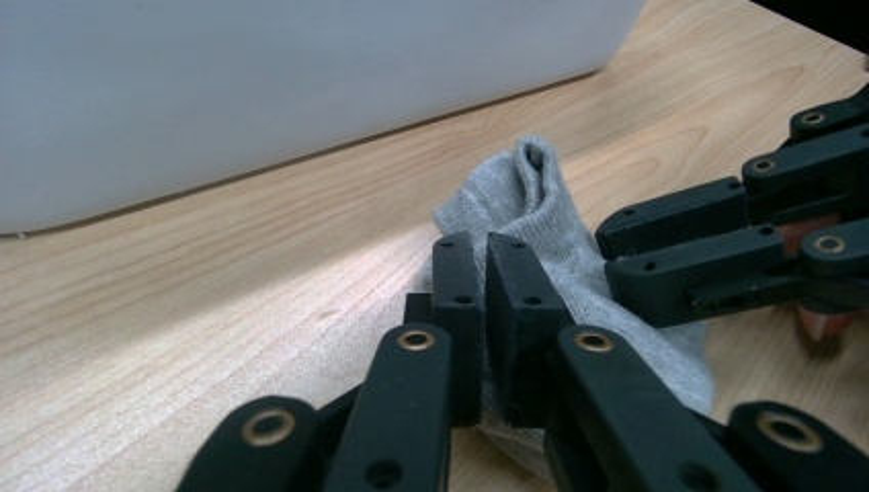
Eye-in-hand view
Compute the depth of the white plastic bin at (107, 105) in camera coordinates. 107 millimeters
